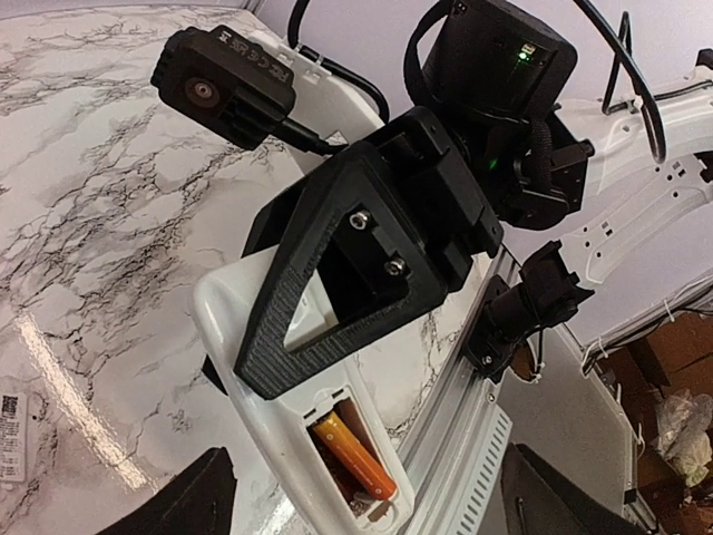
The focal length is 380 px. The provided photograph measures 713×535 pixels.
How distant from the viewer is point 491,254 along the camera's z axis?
0.143 m

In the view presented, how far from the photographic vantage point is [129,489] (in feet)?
0.573

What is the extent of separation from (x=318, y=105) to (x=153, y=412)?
21.1cm

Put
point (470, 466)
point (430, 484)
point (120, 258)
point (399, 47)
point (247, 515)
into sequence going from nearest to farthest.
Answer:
point (247, 515) < point (120, 258) < point (430, 484) < point (470, 466) < point (399, 47)

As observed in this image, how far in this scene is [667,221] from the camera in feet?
1.005

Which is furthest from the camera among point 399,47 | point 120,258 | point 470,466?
point 399,47

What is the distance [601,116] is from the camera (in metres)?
0.212

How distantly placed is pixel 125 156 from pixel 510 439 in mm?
520

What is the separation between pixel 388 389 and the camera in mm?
340

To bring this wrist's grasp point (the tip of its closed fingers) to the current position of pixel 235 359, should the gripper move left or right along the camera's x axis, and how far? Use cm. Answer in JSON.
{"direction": "left", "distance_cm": 4.0}

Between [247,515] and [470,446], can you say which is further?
[470,446]

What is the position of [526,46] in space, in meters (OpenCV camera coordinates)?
(0.074, -0.104, 0.138)

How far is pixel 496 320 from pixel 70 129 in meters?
0.537

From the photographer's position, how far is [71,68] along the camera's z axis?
297mm

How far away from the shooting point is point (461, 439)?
0.357 meters

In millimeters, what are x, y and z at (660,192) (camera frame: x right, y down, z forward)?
(305, -86, 297)

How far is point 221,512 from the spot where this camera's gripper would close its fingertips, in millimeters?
42

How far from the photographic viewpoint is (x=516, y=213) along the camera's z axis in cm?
22.0

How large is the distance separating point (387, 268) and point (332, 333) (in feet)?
0.101

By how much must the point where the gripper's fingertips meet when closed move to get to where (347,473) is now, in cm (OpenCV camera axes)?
(-0.7, 2.2, 3.7)

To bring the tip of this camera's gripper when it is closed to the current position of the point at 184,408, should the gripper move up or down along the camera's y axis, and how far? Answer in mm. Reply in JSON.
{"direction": "down", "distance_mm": 37}

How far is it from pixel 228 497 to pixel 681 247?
721mm

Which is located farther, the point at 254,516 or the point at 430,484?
the point at 430,484

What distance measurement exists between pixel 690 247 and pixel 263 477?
0.708m

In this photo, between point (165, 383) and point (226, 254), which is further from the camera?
point (226, 254)

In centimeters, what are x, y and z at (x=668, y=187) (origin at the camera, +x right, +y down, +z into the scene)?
(31.0, -8.9, 28.8)

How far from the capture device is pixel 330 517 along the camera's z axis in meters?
0.119
